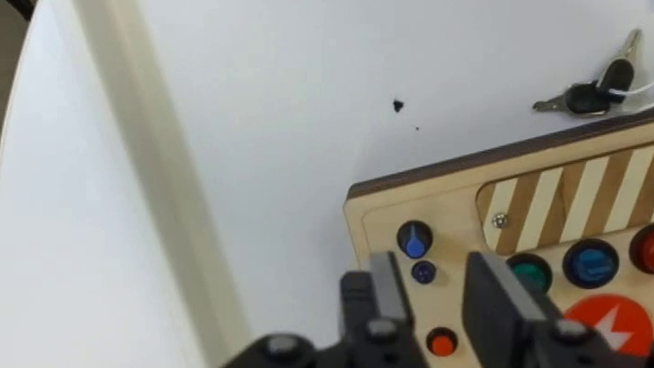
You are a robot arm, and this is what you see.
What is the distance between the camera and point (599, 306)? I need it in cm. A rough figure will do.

Its depth is about 30 centimeters.

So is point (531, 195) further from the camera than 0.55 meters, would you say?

no

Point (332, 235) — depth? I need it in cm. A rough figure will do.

Roughly 34 centimeters from the viewpoint.

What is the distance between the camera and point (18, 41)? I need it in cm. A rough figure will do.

The depth is 109 centimeters.

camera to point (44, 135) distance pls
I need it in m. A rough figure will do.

Roughly 0.34 meters.

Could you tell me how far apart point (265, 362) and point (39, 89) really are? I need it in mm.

Straight line: 273 millimeters.

